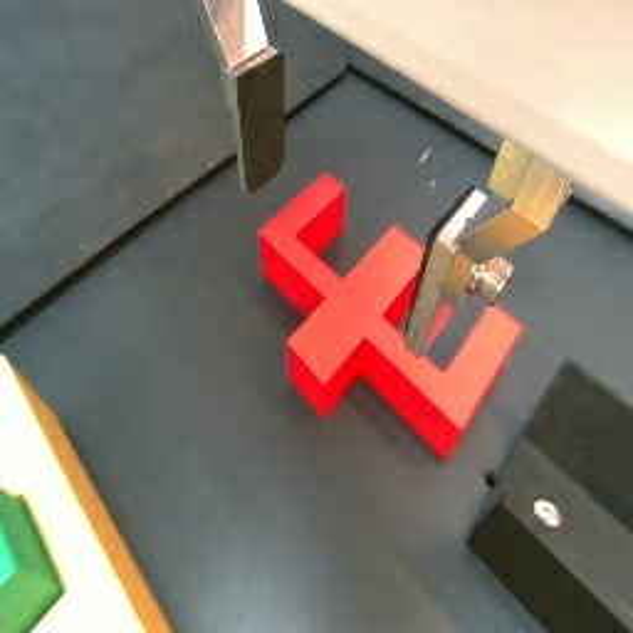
Q1. what depth is pixel (105, 540) at
Give it in mm. Leave out the unit.
A1. 161

Q2. Measure pixel (147, 169) to pixel (161, 280), straight line. Give it in mm. Leave out the unit.
A2. 70

Q3. Estimate how far from the lens pixel (203, 216) is. Give it in mm. Leave out the unit.
A3. 310

Q4. what's the real distance pixel (105, 540) to pixel (325, 547)
Give it in mm. Leave out the unit.
A4. 101

Q5. How far away from the viewer does pixel (421, 513) sit? Give it in mm. Leave out the unit.
A5. 202

Q6. Pixel (325, 547) or pixel (100, 525), farther from camera?
A6. pixel (325, 547)

